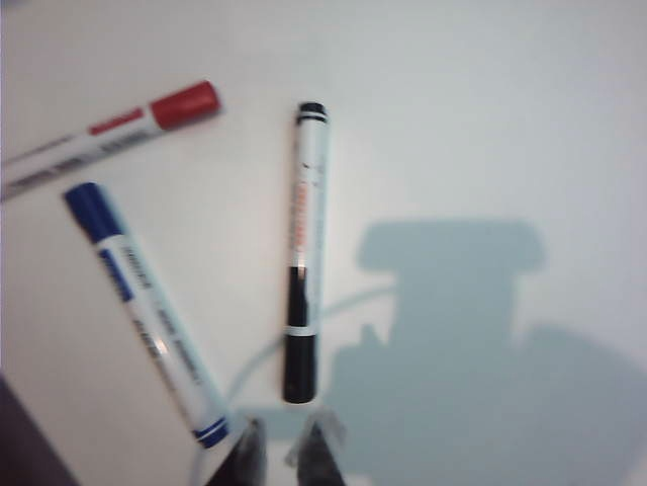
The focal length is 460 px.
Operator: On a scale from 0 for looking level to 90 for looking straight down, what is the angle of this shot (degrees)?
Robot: 85 degrees.
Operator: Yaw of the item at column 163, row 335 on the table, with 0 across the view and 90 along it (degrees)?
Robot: 59 degrees.
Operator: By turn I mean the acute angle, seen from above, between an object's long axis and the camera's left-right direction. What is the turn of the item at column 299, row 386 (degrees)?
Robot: 88 degrees.
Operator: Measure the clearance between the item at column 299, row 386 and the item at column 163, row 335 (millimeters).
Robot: 30 millimeters.
